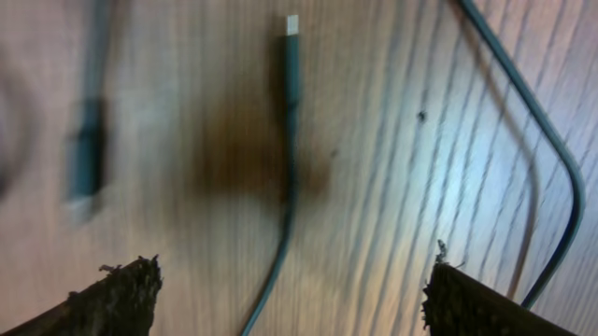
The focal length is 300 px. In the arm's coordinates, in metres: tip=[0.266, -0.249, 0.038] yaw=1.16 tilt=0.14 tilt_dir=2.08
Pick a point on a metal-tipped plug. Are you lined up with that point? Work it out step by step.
Metal-tipped plug: pixel (291, 26)
Spot straight below the gripper: (288, 214)
Gap right in the image ≈ 0.001 m
Gap up in the image ≈ 0.077 m
Image right, in the arm's axes = (cos(yaw), sin(yaw)) = (cos(1.16), sin(1.16)) = (0.399, 0.917)
Image up, in the arm's axes = (-sin(yaw), cos(yaw)) = (-0.917, 0.399)
Move = gap right × image right + gap up × image up = 0.001 × (0.399, 0.917) + 0.077 × (-0.917, 0.399) = (-0.070, 0.032) m
Target = tip + move = (0.266, -0.249) + (-0.070, 0.032) = (0.196, -0.217) m
Length of the move = √((-0.070)² + 0.032²) = 0.077 m
Lined up (within 0.02 m)? 0.077 ≥ 0.02, so no
